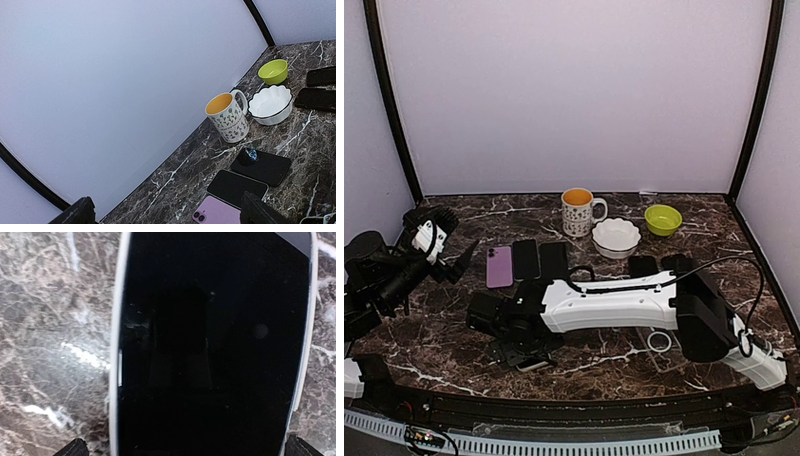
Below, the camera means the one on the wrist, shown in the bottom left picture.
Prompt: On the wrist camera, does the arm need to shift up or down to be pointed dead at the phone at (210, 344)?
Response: Up.

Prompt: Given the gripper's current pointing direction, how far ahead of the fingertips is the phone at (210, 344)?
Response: 1.9 centimeters.

